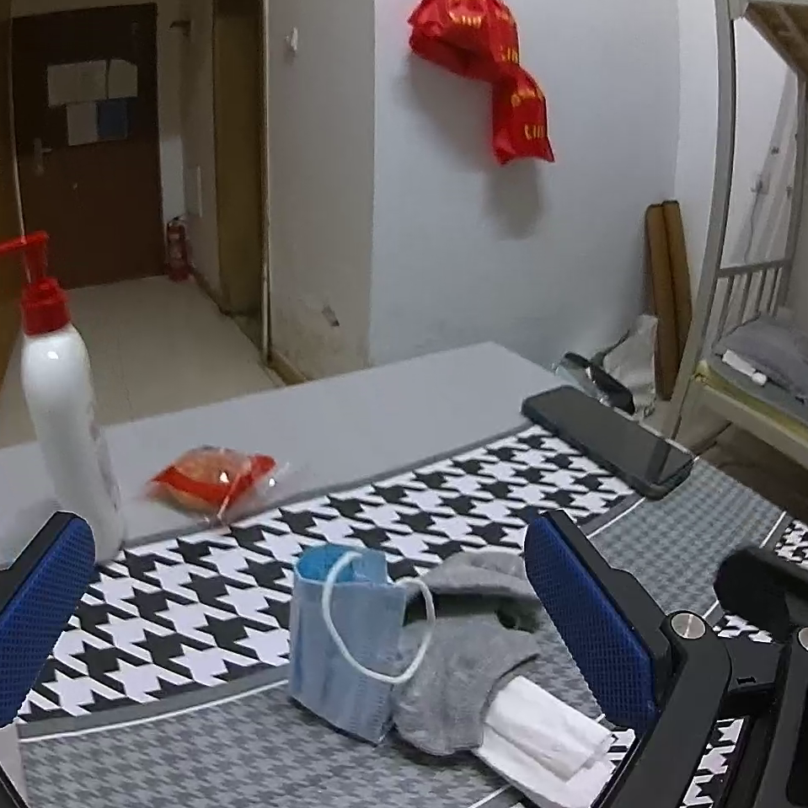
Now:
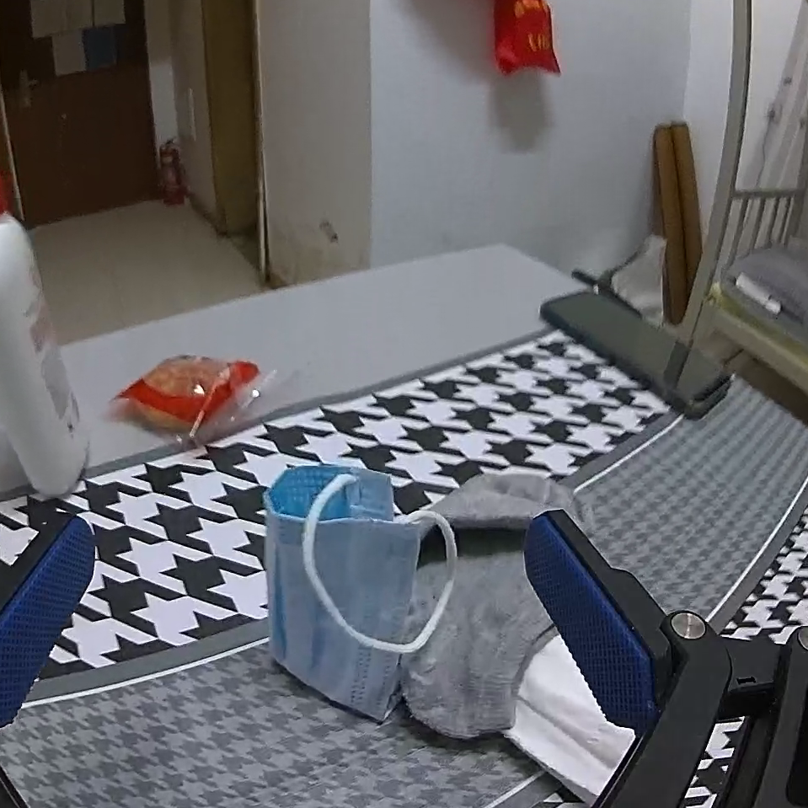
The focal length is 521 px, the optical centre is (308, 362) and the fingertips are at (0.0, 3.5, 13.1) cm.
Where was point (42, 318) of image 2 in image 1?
[96, 414]
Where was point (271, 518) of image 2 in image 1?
[297, 581]
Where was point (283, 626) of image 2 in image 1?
[301, 666]
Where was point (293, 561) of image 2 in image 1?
[313, 613]
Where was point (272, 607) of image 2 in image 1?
[293, 651]
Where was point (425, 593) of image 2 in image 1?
[410, 643]
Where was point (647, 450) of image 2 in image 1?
[609, 528]
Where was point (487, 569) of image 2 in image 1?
[461, 626]
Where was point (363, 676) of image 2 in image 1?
[360, 708]
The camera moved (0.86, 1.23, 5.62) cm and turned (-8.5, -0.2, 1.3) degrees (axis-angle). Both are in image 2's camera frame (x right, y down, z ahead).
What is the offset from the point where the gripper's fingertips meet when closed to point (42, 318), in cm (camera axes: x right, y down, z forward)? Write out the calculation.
In image 1: (96, 414)
Lens distortion: too large to triangulate
Estimated depth ≈ 23.3 cm
Right of the camera ≈ -13.2 cm
Down from the camera ≈ -2.2 cm
Offset = (right, down, depth) - fingertips = (-13.2, -2.2, 23.3) - (0.0, 3.5, 13.1) = (-13.2, -5.7, 10.2) cm
Would the fingertips close on that exact spot? no
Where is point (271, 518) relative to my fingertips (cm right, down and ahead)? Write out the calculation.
In image 1: (297, 581)
Lens distortion: small
Without the rotation = (297, 581) rotated by (8.5, 0.2, -1.3) degrees = (303, 495)
Parallax in x = 303 - 271 = 32 px
Pixels from centre = 303 - 308 = -5 px
Depth = (focal length * move right - pixels from centre * move ahead) / parallax = (521 * 0.86 - (-5) * 5.62) / 32 = (448.06 - (-28.1)) / 32 = 476.16 / 32 = 14.9 cm
Right of the camera = (x - centre x) * depth / focal length = (271 - 308) * 14.9 / 521 = -1.1 cm
Down from the camera = (y - centre y) * depth / focal length = (518 - 362) * 14.9 / 521 = 4.5 cm
Offset = (right, down, depth) - fingertips = (-1.1, 4.5, 14.9) - (0.0, 3.5, 13.1) = (-1.1, 1.0, 1.8) cm
Would the fingertips close on that exact spot? maybe
